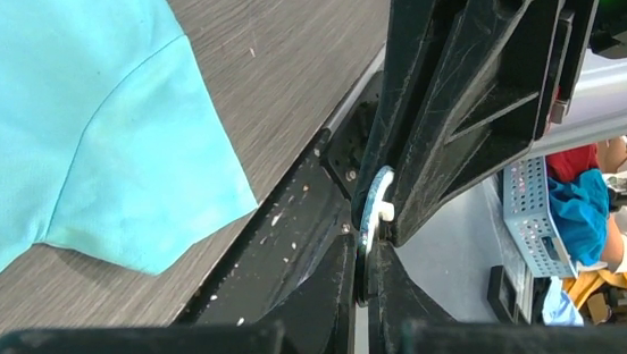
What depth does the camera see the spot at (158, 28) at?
0.35m.
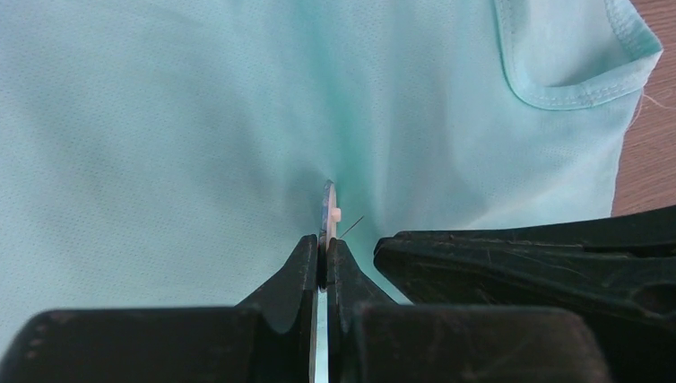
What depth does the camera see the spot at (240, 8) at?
0.14m.
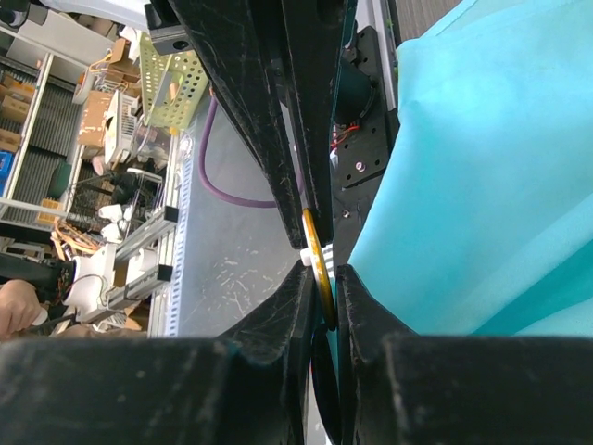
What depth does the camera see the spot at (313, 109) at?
0.12m.
